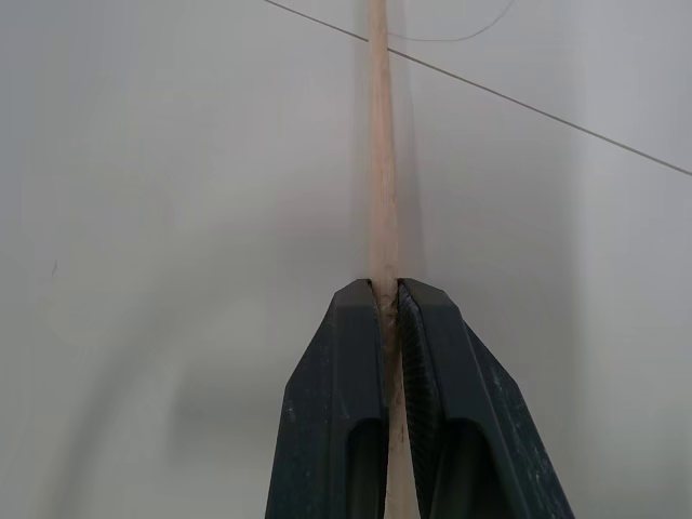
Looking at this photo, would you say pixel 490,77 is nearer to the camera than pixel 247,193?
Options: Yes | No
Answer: No
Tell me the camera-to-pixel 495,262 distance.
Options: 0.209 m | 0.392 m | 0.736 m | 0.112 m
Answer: 0.112 m
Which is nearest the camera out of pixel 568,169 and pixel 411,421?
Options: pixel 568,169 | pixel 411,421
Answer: pixel 411,421
